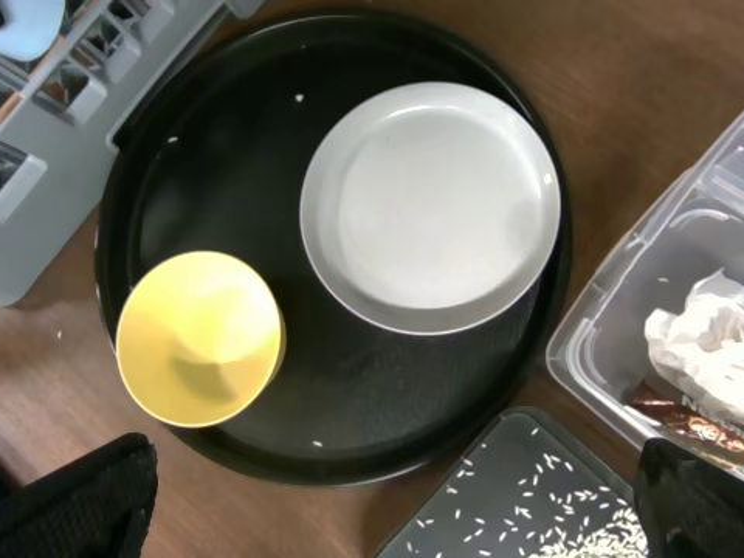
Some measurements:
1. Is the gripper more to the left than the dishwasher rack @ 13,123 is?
no
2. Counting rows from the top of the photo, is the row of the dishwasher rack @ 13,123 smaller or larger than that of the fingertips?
smaller
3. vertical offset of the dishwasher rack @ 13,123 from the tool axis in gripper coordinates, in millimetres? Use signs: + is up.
26
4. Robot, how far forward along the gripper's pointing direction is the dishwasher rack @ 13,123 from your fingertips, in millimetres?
275
